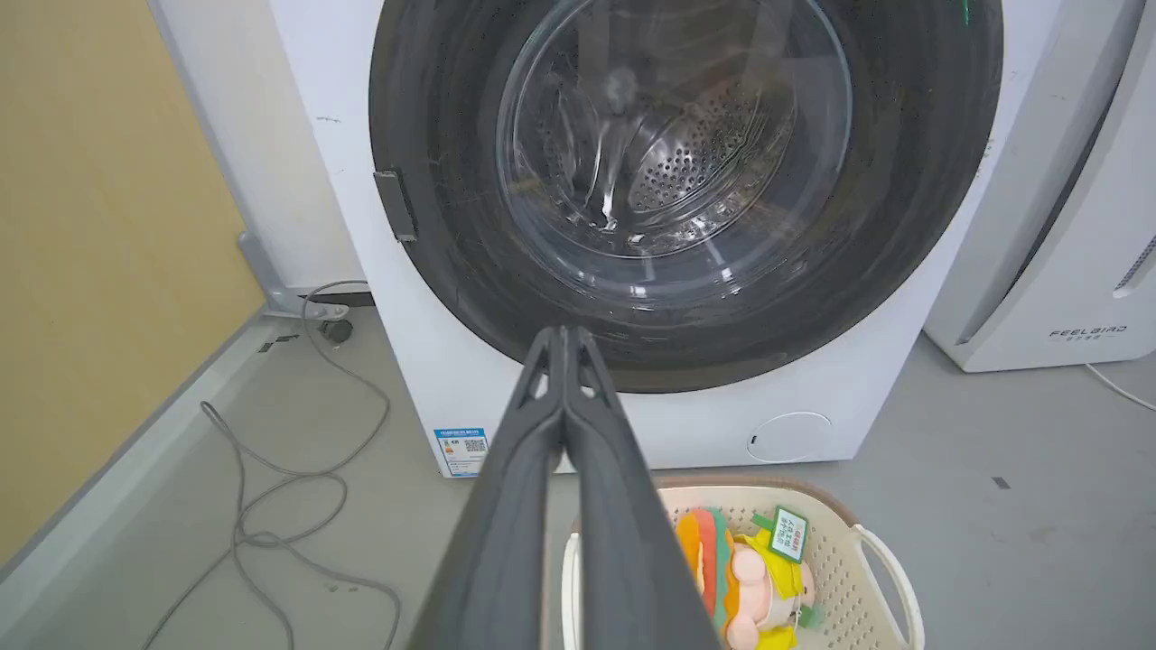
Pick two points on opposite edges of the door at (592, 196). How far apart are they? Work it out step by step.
Physical size ≈ 47.9 cm
Edge pixels: (381, 196), (963, 196)
Size in pixels = 963 - 381 = 582 px
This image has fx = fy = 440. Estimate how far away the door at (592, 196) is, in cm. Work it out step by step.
Depth = focal length × physical size / size in pixels = 440 × 47.9 / 582 = 36.2 cm
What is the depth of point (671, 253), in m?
0.48
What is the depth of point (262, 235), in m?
0.99
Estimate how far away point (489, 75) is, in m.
0.35
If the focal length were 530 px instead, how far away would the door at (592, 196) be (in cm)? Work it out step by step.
Depth = focal length × physical size / size in pixels = 530 × 47.9 / 582 = 43.6 cm
